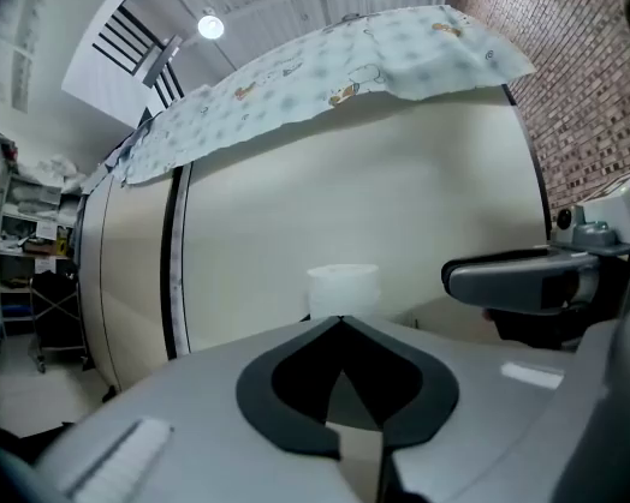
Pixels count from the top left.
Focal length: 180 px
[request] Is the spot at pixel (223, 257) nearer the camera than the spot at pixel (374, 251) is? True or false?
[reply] False
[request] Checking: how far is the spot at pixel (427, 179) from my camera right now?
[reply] ~230 mm
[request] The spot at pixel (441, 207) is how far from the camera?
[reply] ~222 mm
